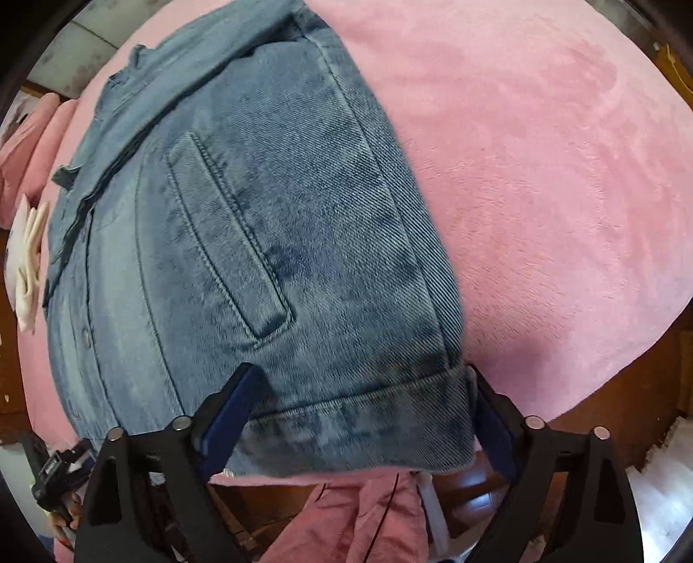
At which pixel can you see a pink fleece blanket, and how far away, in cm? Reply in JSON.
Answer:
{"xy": [542, 173], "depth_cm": 9.0}

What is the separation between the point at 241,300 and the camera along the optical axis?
117 millimetres

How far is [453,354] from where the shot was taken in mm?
94

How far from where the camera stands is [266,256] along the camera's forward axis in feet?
0.372

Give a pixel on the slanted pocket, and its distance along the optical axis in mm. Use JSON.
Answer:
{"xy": [230, 238], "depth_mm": 119}

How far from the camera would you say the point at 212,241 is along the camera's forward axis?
12.1cm

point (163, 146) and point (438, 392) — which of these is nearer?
point (438, 392)

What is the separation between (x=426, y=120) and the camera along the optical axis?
9.9cm

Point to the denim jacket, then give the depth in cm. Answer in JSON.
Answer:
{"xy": [260, 242], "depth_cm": 11.4}

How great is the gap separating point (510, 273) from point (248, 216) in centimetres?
12.0

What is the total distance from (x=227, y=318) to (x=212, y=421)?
5.8cm

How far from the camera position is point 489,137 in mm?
94

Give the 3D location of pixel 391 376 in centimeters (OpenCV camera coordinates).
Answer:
(1.7, 3.4, 9.9)

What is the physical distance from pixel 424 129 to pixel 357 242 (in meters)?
0.062

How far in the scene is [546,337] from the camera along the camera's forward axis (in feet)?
0.303

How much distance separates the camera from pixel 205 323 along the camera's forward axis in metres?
0.125

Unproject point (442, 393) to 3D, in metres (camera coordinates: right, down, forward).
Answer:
(0.037, 0.041, 0.094)

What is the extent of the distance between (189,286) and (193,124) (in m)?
0.109
